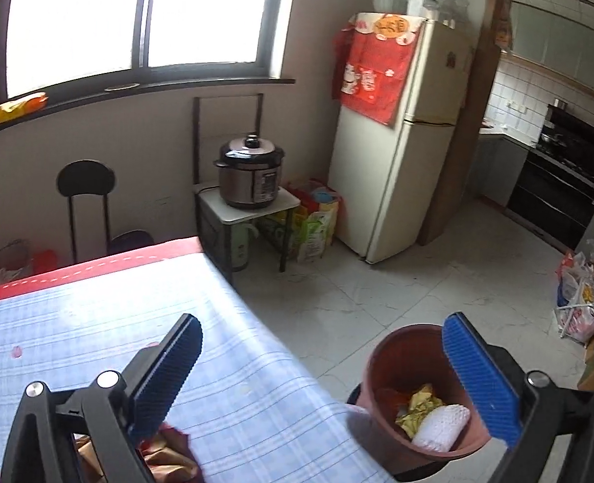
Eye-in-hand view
As far as I can tell, the surface at (326, 395) is 32.9 centimeters from the camera.
Between the surface at (290, 61) and the surface at (389, 413), the one lying at greater depth is the surface at (290, 61).
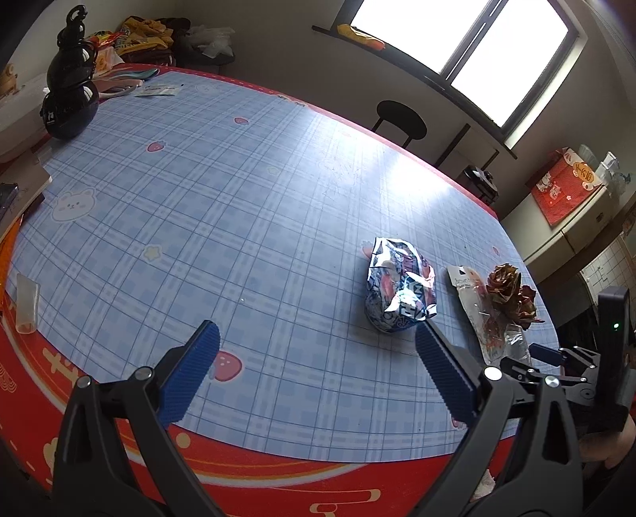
As far as I can tell, the surface at (183, 337) is 16.1 centimeters from the camera.
Between the surface at (486, 151) and the surface at (513, 199), the one lying at greater depth is the surface at (513, 199).
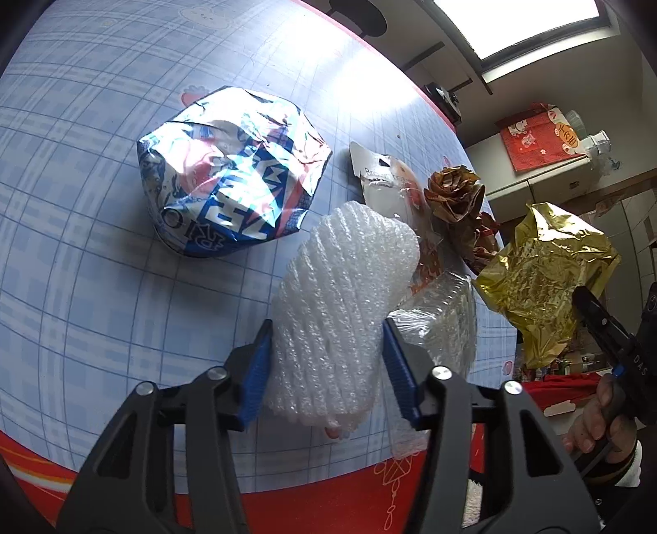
As far as I can tell, the surface at (332, 353) is 9.3 centimeters from the camera.
Between the surface at (365, 65) and the surface at (260, 358), the one lying at greater depth is the surface at (365, 65).
